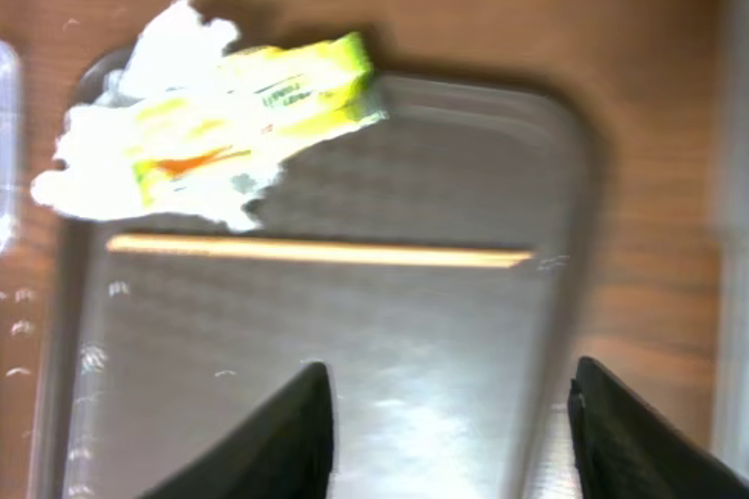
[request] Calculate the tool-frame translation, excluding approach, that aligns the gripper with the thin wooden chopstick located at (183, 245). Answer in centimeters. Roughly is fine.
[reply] The sideways and vertical offset from the gripper's axis to the thin wooden chopstick located at (183, 245) is 15 centimeters left and 6 centimeters down.
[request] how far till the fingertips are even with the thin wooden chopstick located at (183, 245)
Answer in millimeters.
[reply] Projected onto the approach axis, the distance from the fingertips to the thin wooden chopstick located at (183, 245) comes to 181 millimeters.
